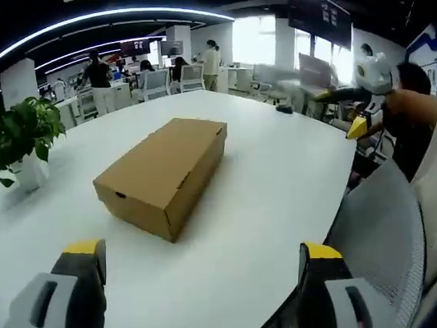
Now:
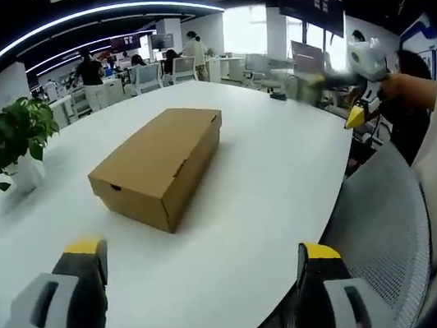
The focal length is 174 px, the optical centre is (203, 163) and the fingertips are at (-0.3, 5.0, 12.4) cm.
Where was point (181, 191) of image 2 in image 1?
[184, 202]
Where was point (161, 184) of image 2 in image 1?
[165, 195]
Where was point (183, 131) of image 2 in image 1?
[189, 142]
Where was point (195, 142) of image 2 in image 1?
[199, 155]
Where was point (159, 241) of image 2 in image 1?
[161, 249]
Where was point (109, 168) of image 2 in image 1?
[115, 175]
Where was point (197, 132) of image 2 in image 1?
[202, 144]
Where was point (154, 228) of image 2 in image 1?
[156, 236]
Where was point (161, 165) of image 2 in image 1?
[166, 175]
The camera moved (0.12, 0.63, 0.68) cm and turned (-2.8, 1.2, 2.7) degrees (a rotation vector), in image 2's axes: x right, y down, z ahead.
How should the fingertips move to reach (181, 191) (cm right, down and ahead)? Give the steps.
In image 1: (184, 202)
Lens distortion: small
Without the rotation = (184, 202) rotated by (2.8, -1.2, -2.7) degrees = (182, 194)
Disparity in y = 194 - 191 = 3 px, too small to triangulate
Depth by eye ≈ 26.4 cm
Right of the camera = (x - centre x) · depth / focal length = (181 - 203) · 26.4 / 174 = -3.3 cm
Down from the camera = (y - centre y) · depth / focal length = (191 - 163) · 26.4 / 174 = 4.2 cm
From the fingertips = (right, down, depth) - fingertips = (-3.3, 4.2, 26.4) - (-0.3, 5.0, 12.4) = (-3.0, -0.8, 14.0) cm
Between the fingers? no
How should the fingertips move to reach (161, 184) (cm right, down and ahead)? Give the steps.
In image 1: (165, 195)
Lens distortion: small
Without the rotation = (165, 195) rotated by (2.8, -1.2, -2.7) degrees = (163, 188)
Disparity in y = 188 - 184 = 4 px, too small to triangulate
Depth by eye ≈ 22.1 cm
Right of the camera ≈ -5.5 cm
Down from the camera ≈ 2.7 cm
From the fingertips = (right, down, depth) - fingertips = (-5.5, 2.7, 22.1) - (-0.3, 5.0, 12.4) = (-5.2, -2.3, 9.7) cm
Between the fingers? no
